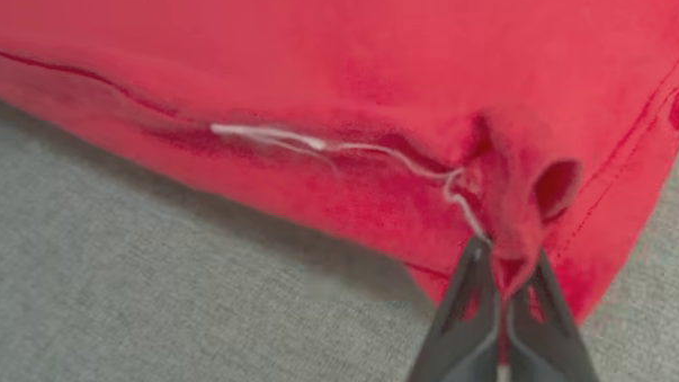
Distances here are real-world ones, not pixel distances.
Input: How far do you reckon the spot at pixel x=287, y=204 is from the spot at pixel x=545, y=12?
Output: 119 millimeters.
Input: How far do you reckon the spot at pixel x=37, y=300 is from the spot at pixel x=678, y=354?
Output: 201 millimeters.
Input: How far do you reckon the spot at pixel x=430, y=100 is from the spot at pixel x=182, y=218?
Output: 92 millimeters.
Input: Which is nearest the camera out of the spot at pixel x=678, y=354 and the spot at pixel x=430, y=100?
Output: The spot at pixel x=678, y=354.
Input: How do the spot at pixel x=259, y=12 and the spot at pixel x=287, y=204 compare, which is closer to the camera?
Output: The spot at pixel x=287, y=204.
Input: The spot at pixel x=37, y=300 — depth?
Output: 206 millimeters.
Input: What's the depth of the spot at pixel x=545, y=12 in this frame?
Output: 201 millimeters.
